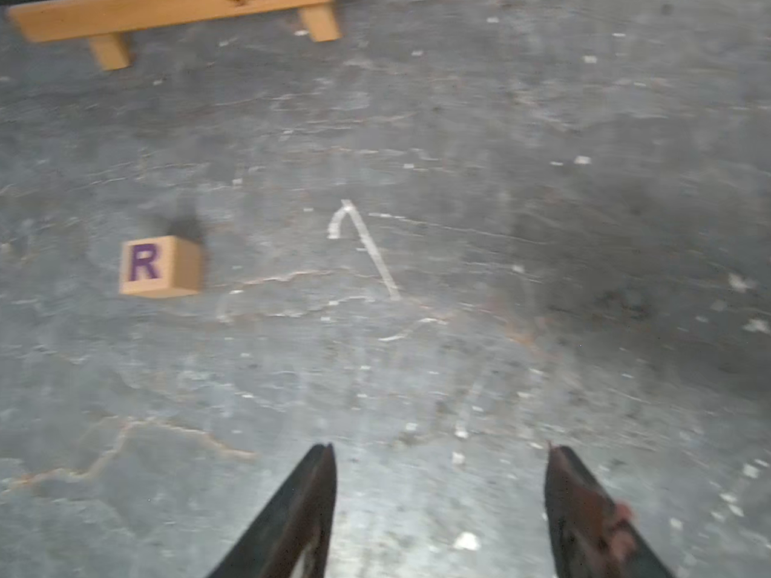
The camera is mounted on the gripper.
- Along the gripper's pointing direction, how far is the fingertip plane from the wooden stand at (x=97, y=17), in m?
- 0.208 m
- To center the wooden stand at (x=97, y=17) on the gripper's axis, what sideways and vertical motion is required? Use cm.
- left by 21.1 cm and up by 8.6 cm
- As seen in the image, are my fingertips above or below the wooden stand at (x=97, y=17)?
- below
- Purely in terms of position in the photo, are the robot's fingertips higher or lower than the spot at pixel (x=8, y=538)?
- higher
